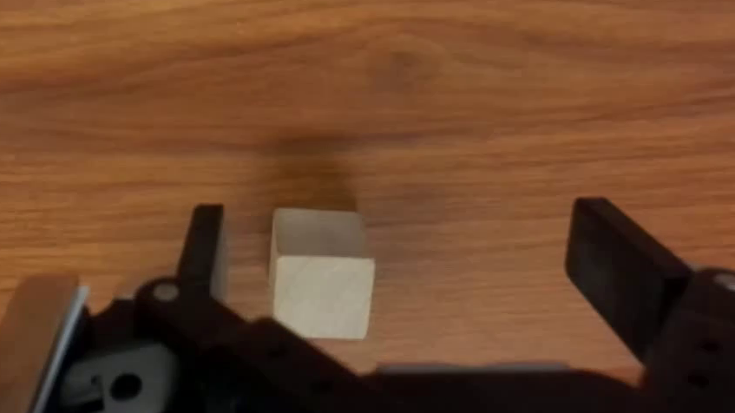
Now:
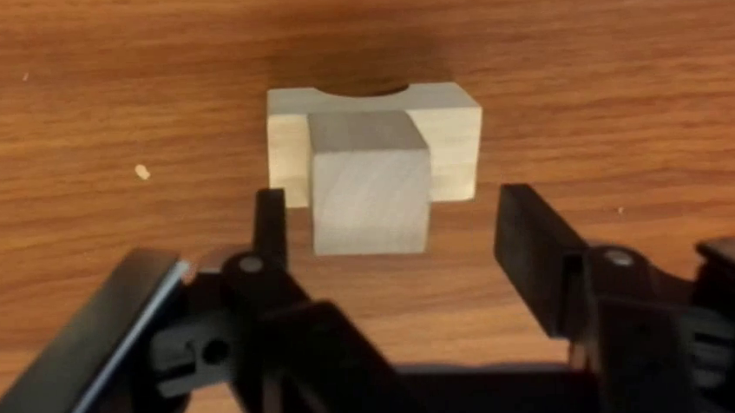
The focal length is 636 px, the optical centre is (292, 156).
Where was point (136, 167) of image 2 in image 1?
out of view
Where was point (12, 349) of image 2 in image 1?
[133, 151]
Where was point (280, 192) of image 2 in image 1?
on the gripper
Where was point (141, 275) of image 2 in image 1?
on the gripper
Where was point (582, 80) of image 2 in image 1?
out of view
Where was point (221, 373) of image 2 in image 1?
on the gripper
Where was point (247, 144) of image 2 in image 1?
out of view
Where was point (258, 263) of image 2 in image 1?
on the gripper
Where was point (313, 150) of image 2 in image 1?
moved
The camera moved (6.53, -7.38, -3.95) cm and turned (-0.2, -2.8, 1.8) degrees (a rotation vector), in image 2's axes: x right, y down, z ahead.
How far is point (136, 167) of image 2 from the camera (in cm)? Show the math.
In image 1: out of view, so can't triangulate
Depth by eye ~ 21.5 cm
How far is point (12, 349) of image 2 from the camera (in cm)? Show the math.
In image 1: (133, 151)
Lens distortion: small
Without the rotation = (133, 151) rotated by (0.2, 2.8, -1.8) degrees = (166, 153)
Disparity in y = 153 - 349 = -196 px
Pixels from centre = 153 - 156 = -3 px
Depth = (focal length * move down - pixels from centre * move ahead) / disparity = (636 * (-7.38) - (-3) * (-3.95)) / (-196) = (-4693.68 - 11.85) / (-196) = -4705.53 / (-196) = 24.0 cm
